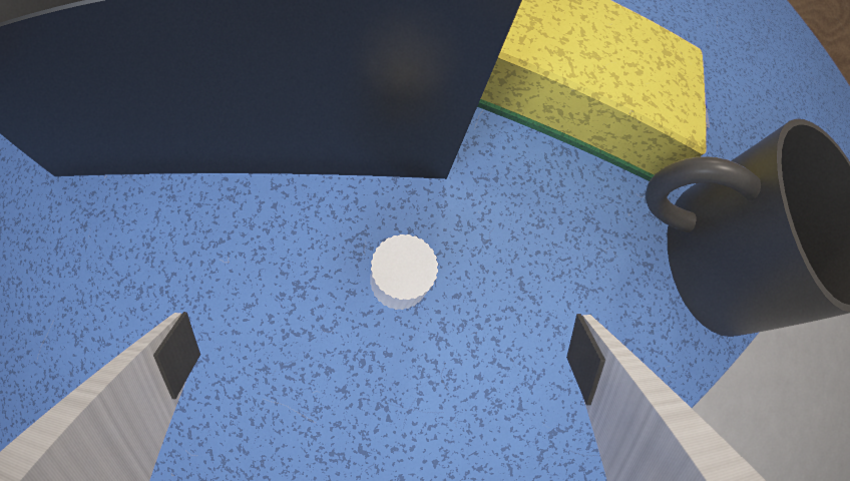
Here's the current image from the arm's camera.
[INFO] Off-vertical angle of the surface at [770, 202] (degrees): 0
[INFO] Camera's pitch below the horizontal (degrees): 72
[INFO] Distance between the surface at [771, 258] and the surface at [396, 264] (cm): 14.4
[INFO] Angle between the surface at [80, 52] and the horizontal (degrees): 90
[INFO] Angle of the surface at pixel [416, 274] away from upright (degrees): 90
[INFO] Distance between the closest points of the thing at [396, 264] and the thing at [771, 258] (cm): 9.3
